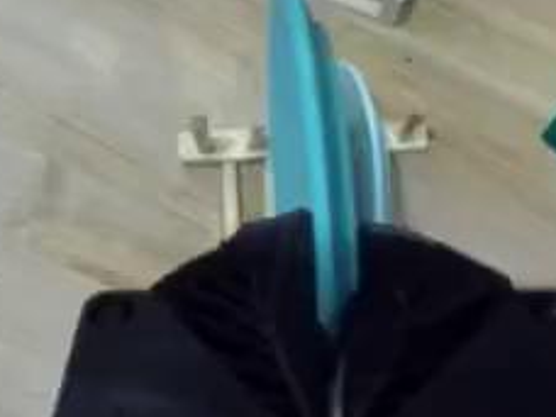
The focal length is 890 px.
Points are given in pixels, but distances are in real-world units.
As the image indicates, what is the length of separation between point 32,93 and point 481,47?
238 mm

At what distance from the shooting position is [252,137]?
447 millimetres

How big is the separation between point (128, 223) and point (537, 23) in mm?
244

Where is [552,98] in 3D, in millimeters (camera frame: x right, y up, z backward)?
(148, 59, -472)

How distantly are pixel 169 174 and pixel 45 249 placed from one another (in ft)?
0.236

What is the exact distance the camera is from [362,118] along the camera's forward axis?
35.0cm

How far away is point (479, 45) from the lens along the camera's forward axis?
47.5 cm

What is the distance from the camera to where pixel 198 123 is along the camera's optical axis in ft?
1.364

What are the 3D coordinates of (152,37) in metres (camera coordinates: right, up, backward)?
(-0.066, 0.090, -0.471)

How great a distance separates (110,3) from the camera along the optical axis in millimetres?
473

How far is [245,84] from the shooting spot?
0.469 meters

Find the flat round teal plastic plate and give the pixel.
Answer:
[313, 145]

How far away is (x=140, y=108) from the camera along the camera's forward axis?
1.528ft

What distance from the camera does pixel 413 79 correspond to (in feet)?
1.547

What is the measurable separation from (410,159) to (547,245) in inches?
3.31
